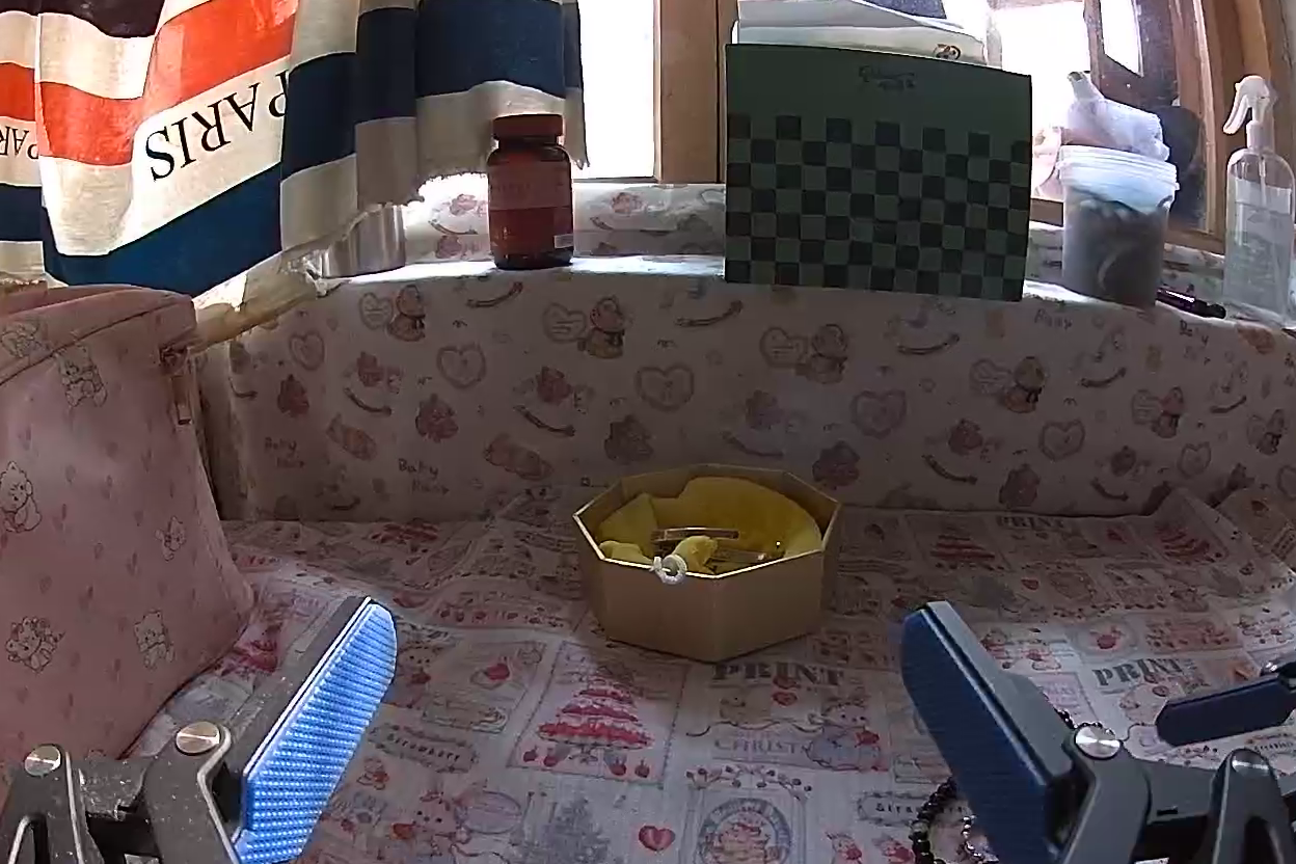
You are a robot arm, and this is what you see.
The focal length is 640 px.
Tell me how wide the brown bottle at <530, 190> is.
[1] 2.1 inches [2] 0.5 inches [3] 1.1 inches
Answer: [1]
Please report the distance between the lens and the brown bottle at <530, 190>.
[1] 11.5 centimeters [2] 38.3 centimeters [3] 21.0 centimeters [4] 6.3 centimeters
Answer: [2]
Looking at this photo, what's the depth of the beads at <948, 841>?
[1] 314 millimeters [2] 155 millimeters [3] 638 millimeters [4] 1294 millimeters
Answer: [2]
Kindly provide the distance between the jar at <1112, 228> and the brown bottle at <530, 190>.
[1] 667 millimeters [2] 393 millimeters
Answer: [2]
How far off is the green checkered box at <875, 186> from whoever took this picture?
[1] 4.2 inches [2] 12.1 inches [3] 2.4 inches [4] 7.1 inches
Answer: [2]
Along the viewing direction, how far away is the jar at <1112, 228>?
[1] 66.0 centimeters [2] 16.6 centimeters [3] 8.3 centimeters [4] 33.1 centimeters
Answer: [4]
